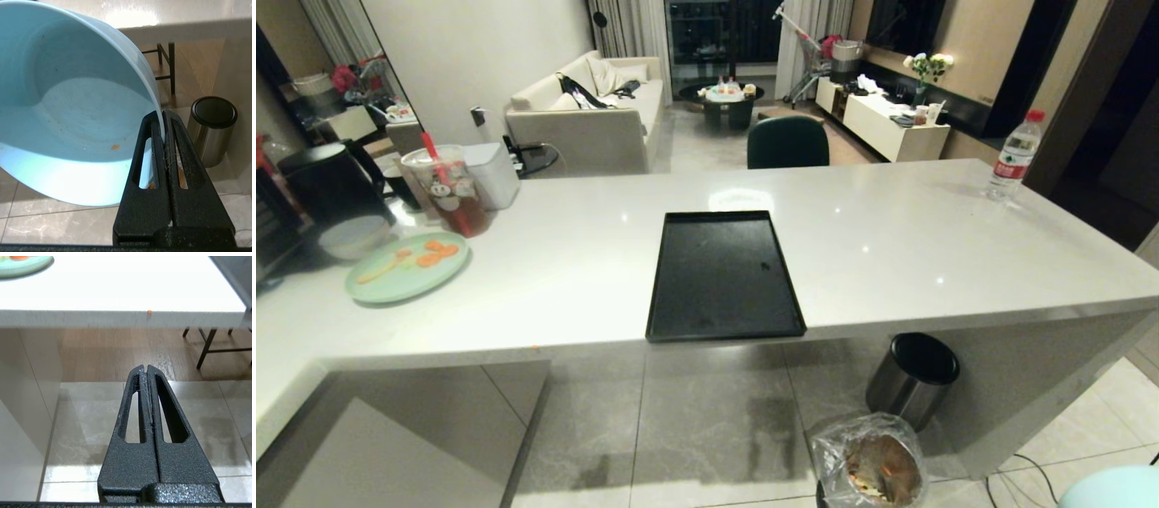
Tell me the distance between the spot at pixel <188, 115> and the dish located at <51, 101>. [cm] Roughly is fine. Format: JSON
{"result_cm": 130}
Tell me the distance between the spot at pixel <224, 191> and the spot at pixel <212, 50>. [cm] Roughly is fine. Format: JSON
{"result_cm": 132}
Tell me the distance between the lidded bin located at <212, 129> and the spot at pixel <50, 202>. [cm] Roughly is fine. Format: JSON
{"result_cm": 82}
Tell me the distance between the spot at pixel <125, 10> and the spot at pixel <193, 134>. [cm] Roughly is fine. Format: JSON
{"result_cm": 70}
Could you estimate how far the lidded bin located at <212, 129> is from the camera? [cm] Roughly is fine. Format: JSON
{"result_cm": 92}
Work out how far the dish located at <51, 101> is from the camera's viewpoint. [cm] Roughly is fine. Format: JSON
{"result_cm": 18}
